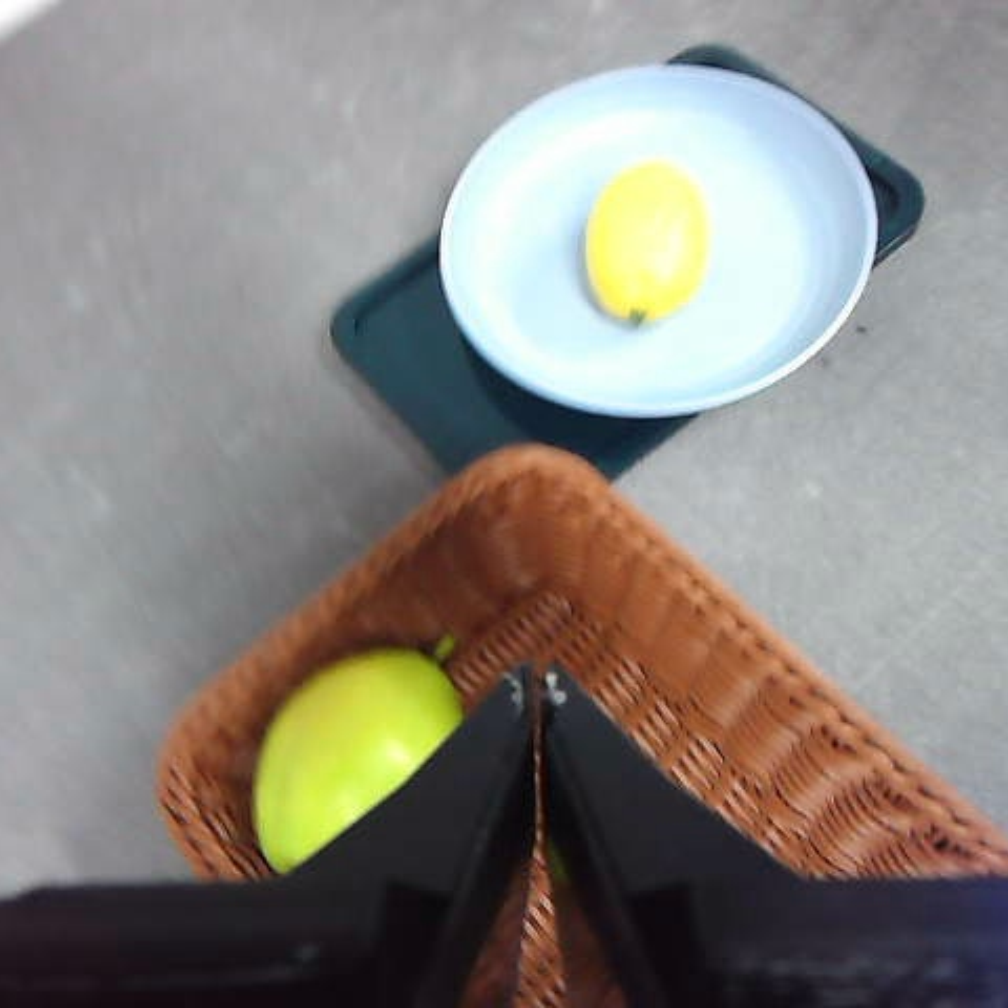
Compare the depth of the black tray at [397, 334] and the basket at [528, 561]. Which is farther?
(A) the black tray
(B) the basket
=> (A) the black tray
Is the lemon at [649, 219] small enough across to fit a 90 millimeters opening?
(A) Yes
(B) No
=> (A) Yes
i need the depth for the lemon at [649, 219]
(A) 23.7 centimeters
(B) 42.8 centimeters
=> (B) 42.8 centimeters
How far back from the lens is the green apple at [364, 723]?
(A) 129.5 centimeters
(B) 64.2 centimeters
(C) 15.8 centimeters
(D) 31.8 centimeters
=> (D) 31.8 centimeters
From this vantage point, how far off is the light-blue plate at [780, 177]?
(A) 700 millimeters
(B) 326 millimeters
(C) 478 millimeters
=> (C) 478 millimeters
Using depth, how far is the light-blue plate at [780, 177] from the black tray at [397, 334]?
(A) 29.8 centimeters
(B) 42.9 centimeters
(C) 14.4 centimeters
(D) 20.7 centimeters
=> (D) 20.7 centimeters
